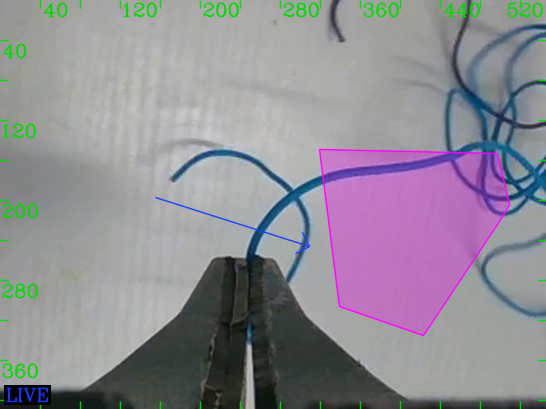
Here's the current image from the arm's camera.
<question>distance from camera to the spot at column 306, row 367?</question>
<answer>about 8.5cm</answer>
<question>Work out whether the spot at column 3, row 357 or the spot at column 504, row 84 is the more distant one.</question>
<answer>the spot at column 504, row 84</answer>
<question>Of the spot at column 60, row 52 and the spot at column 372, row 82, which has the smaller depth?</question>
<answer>the spot at column 60, row 52</answer>
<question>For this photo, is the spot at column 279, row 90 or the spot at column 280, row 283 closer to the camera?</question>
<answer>the spot at column 280, row 283</answer>
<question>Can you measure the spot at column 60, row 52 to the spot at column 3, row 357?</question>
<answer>about 9.9cm</answer>
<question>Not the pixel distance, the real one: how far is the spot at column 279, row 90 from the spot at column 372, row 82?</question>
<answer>about 3.7cm</answer>
